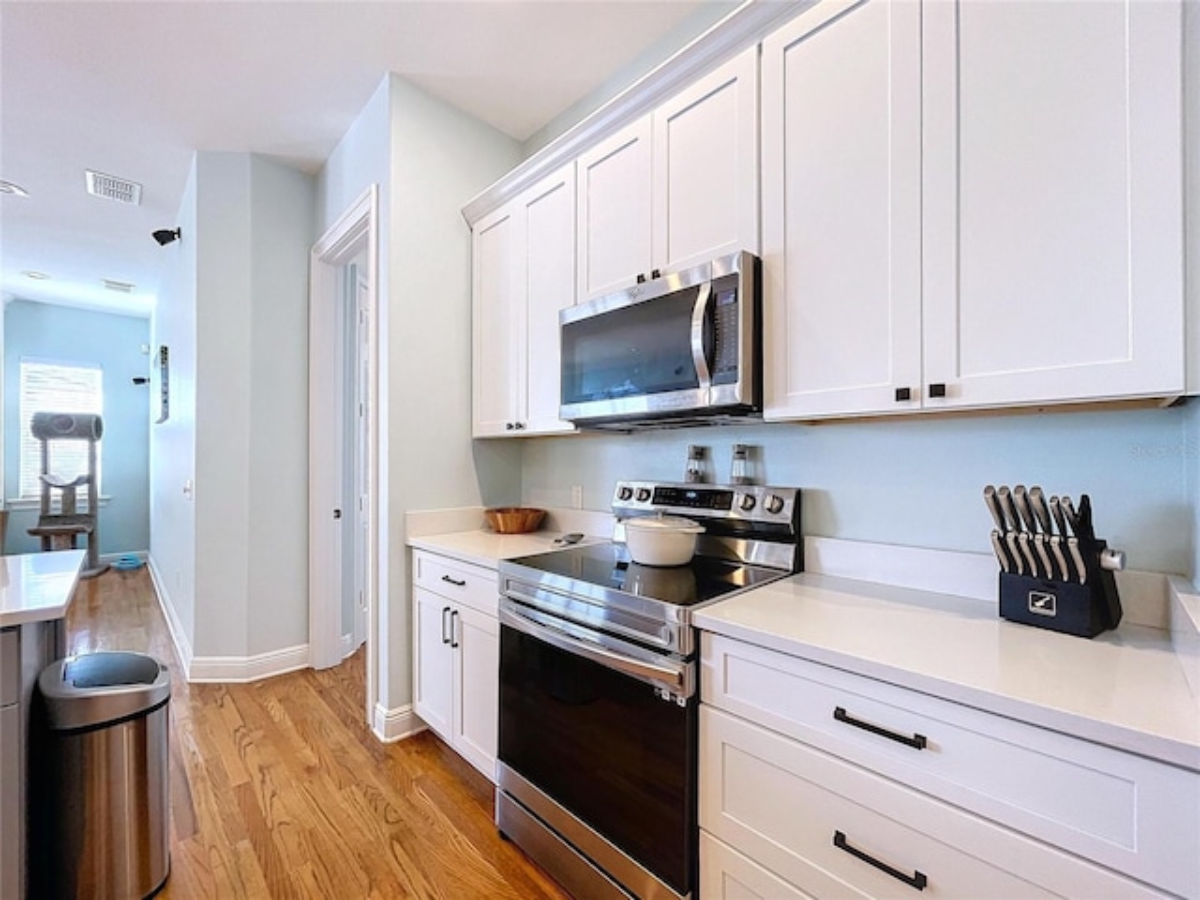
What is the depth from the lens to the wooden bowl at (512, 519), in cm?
252.5
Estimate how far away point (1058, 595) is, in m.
1.114
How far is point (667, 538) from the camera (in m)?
1.759
